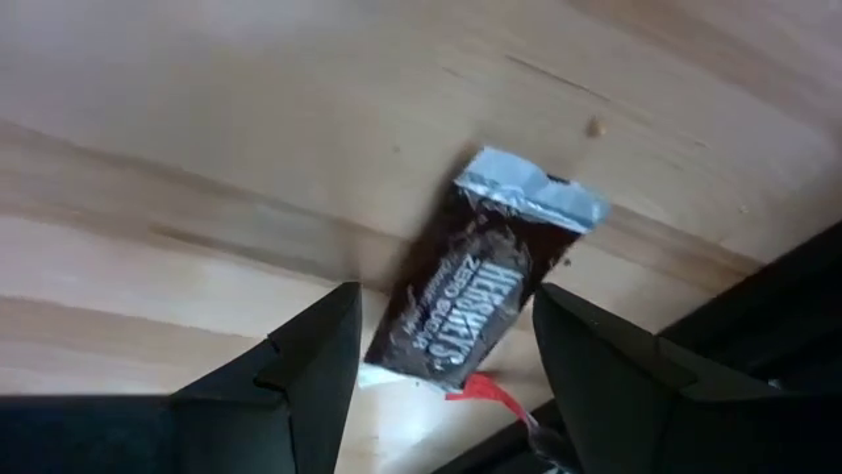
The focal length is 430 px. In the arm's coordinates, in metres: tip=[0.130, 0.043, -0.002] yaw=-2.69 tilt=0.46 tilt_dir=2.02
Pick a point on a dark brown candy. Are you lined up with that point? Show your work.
Dark brown candy: at (482, 286)
Spot straight below the gripper: (460, 307)
Offset right in the picture ≈ 0.004 m
Offset up in the picture ≈ 0.010 m
Picture right, in the arm's axes = (cos(yaw), sin(yaw)) = (cos(-2.69), sin(-2.69)) = (-0.900, -0.436)
Picture up, in the arm's axes = (-sin(yaw), cos(yaw)) = (0.436, -0.900)
Move = offset right × picture right + offset up × picture up = 0.004 × (-0.900, -0.436) + 0.010 × (0.436, -0.900) = (0.001, -0.011) m
New position = tip + move = (0.130, 0.043) + (0.001, -0.011) = (0.131, 0.032) m
Distance to move = √(0.001² + (-0.011)²) = 0.011 m
Lined up (within 0.02 m)? 0.011 < 0.02, so yes
